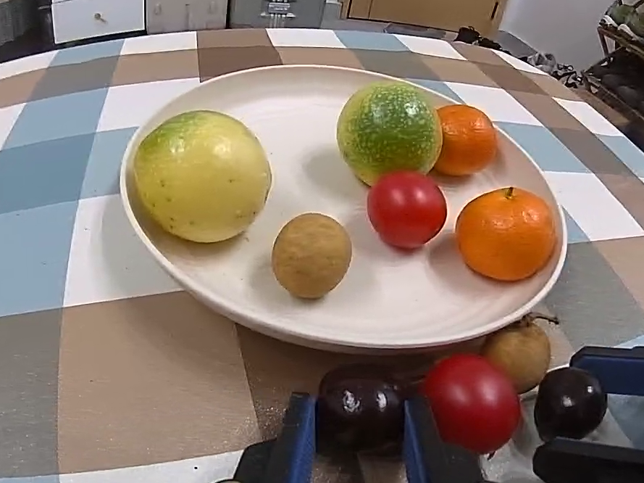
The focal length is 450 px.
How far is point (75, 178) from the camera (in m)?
0.184
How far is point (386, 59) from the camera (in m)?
0.347
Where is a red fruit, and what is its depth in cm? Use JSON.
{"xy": [473, 399], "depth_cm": 12.0}
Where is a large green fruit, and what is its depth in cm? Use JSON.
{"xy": [389, 127], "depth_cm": 17.7}
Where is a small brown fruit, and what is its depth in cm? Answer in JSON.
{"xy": [312, 248], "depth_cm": 14.2}
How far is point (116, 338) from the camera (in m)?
0.136
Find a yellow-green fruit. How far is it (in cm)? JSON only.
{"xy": [199, 170], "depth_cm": 13.6}
